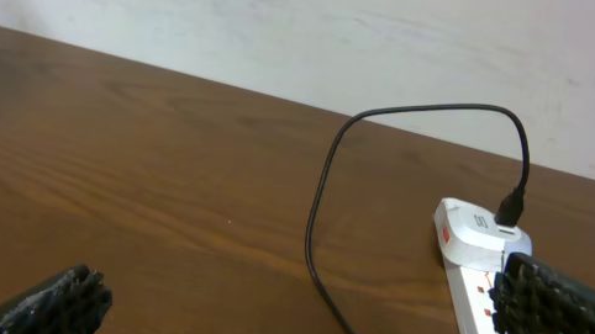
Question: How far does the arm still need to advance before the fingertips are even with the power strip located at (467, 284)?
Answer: 177 millimetres

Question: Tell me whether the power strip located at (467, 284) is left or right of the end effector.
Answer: Right

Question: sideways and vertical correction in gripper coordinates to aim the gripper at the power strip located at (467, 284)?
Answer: Right 143 millimetres / down 161 millimetres

